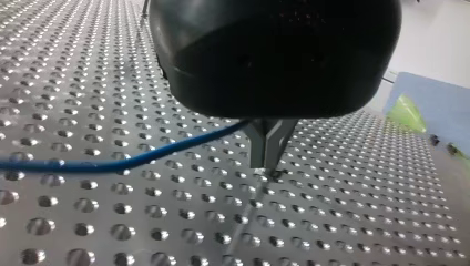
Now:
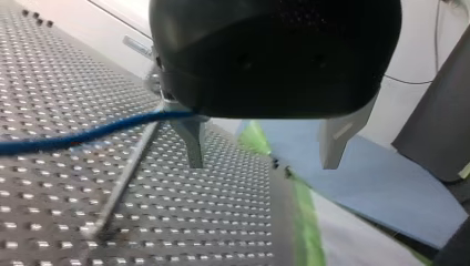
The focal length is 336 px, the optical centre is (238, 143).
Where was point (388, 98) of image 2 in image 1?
out of view
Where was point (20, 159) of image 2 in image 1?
[197, 114]
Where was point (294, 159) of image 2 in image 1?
[454, 137]
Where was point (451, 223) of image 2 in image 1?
out of view
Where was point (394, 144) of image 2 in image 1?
out of view
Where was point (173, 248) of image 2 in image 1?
[342, 195]
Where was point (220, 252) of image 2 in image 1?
[392, 206]
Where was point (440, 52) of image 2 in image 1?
out of view
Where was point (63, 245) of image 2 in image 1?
[243, 177]
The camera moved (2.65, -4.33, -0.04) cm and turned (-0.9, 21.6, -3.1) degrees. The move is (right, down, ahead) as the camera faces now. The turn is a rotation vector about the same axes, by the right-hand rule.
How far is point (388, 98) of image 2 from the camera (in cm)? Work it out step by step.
In image 1: out of view, so can't triangulate
Depth ~ 129.0 cm
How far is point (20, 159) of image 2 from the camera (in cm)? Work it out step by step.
In image 1: (197, 114)
Lens distortion: small
Without the rotation = (197, 114) rotated by (0.9, -21.6, 3.1) degrees = (57, 98)
Disparity in y = 98 - 159 = -61 px
Pixels from centre = 98 - 143 = -45 px
Depth = (focal length * move down - pixels from centre * move ahead) / disparity = (336 * (-4.33) - (-45) * (-0.04)) / (-61) = (-1454.88 - 1.8) / (-61) = -1456.68 / (-61) = 23.9 cm
